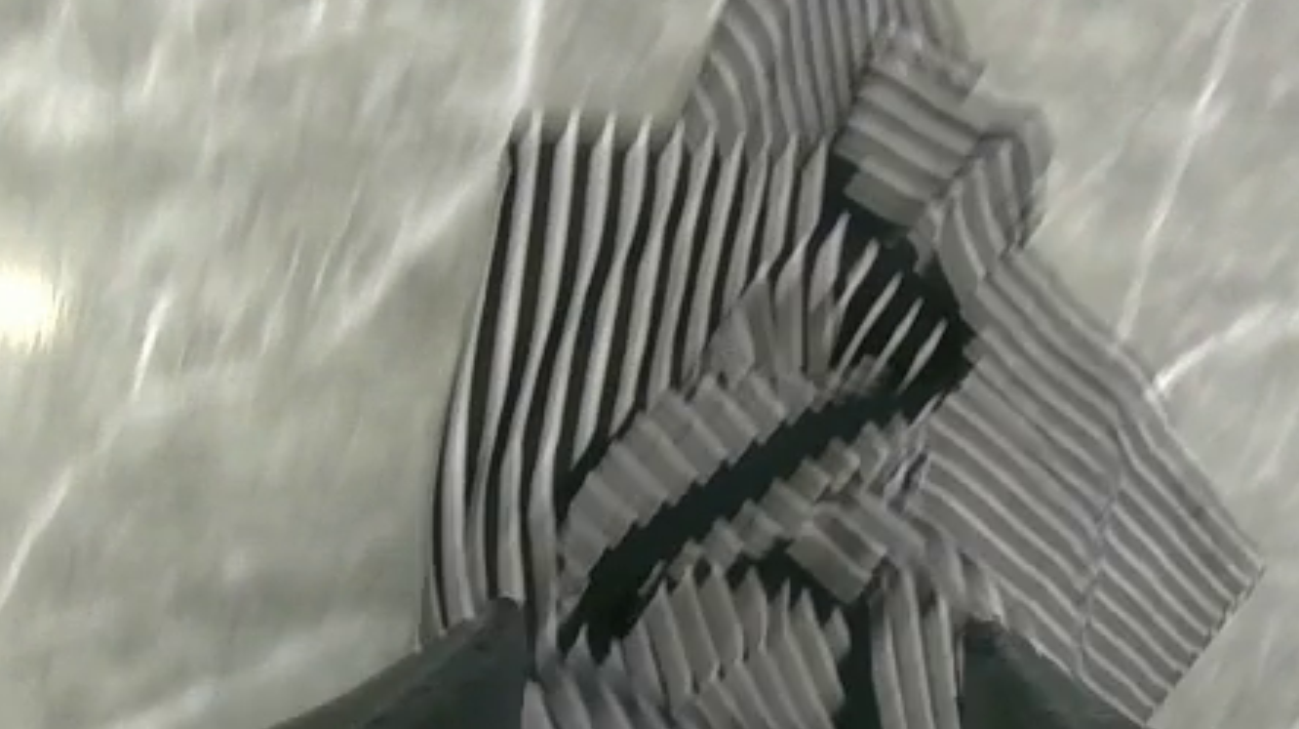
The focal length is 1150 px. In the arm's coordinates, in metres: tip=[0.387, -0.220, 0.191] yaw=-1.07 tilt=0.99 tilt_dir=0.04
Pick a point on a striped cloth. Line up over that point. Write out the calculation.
Striped cloth: pixel (727, 291)
Spot straight below the gripper: (385, 545)
Offset right in the image ≈ 0.092 m
Offset up in the image ≈ 0.072 m
Image right, in the arm's axes = (cos(yaw), sin(yaw)) = (cos(-1.07), sin(-1.07)) = (0.480, -0.877)
Image up, in the arm's axes = (-sin(yaw), cos(yaw)) = (0.877, 0.480)
Move = offset right * image right + offset up * image up = 0.092 * (0.480, -0.877) + 0.072 * (0.877, 0.480) = (0.107, -0.046) m
Target = tip + move = (0.387, -0.220) + (0.107, -0.046) = (0.494, -0.266) m
Distance to move = sqrt(0.107^2 + (-0.046)^2) = 0.116 m
Already lined up (within 0.02 m)? 0.116 >= 0.02, so no
